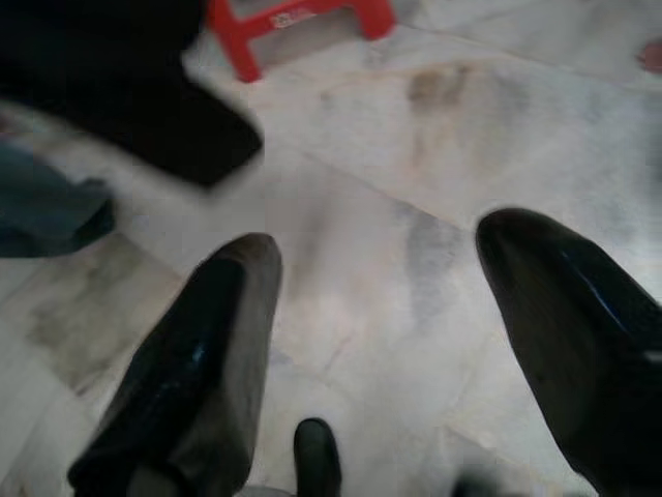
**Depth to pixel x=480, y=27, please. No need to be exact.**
782 millimeters

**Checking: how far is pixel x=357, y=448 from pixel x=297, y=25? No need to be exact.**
809 millimeters

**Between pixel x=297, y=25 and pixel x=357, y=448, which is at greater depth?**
pixel x=297, y=25

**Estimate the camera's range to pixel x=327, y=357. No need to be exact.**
670 millimeters

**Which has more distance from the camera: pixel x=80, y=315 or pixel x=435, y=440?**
pixel x=80, y=315

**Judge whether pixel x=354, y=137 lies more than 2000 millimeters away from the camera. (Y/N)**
N

